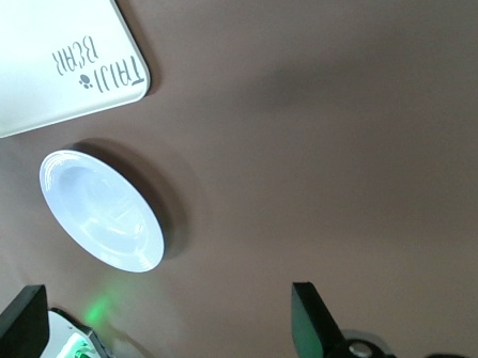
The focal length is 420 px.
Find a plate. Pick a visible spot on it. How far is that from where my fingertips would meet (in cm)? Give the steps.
Where the fingertips would meet: pixel (170, 289), depth ≈ 16.4 cm
Plate: pixel (94, 203), depth ≈ 62.8 cm
Ahead = object depth − fingertip depth = 62.8 − 16.4 = 46.4 cm
Right of the fingertips ≈ -14.6 cm
Down from the fingertips ≈ 3.9 cm
Distance = √(ahead² + right² + down²) = √(46.4² + (-14.6)² + 3.9²) = 48.8 cm
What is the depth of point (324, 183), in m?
0.408
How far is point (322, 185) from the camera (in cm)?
41.1
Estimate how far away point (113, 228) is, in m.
0.637
